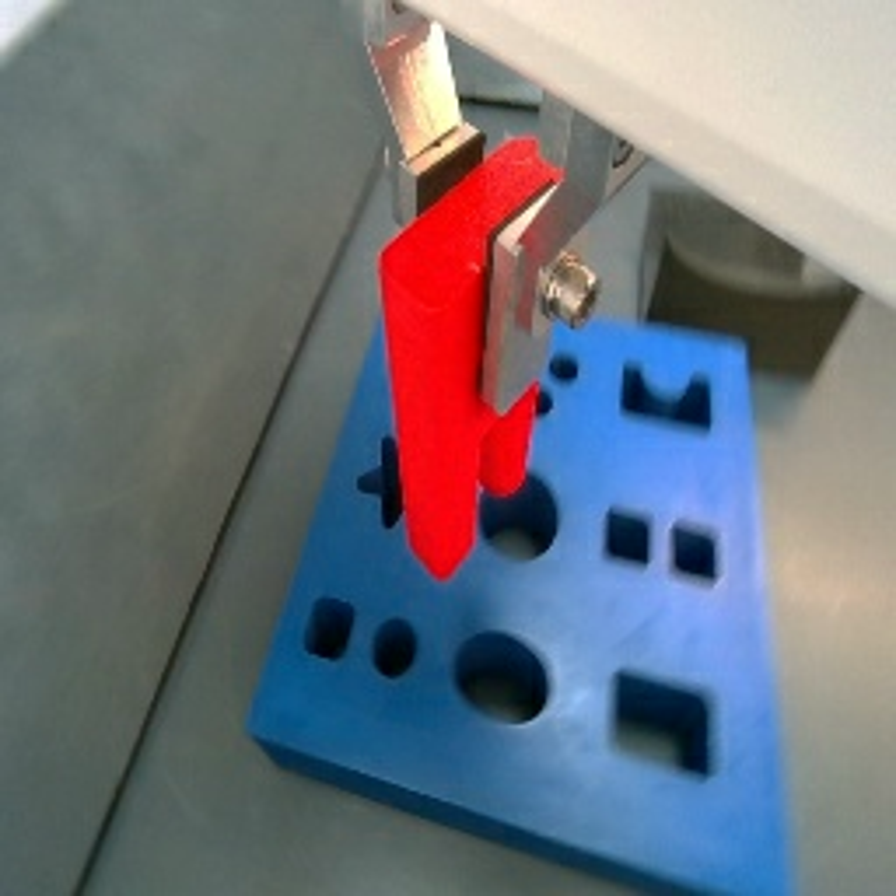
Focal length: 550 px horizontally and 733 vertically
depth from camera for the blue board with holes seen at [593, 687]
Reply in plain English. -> The blue board with holes seen at [593, 687] sits 24.5cm from the camera.
